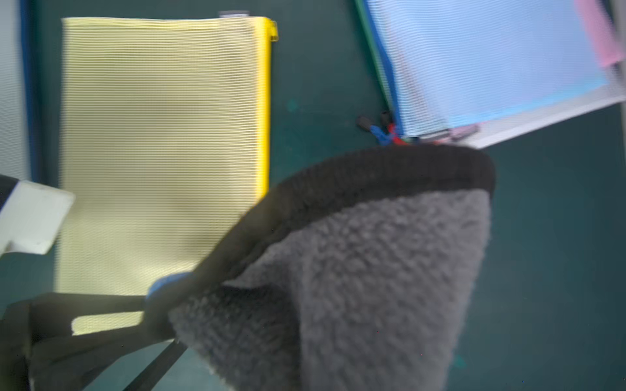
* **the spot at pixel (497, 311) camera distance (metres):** 0.255
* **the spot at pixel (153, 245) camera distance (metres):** 0.257
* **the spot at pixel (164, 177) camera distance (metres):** 0.259
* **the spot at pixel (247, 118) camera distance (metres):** 0.261
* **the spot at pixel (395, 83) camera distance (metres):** 0.249
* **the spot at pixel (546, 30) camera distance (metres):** 0.259
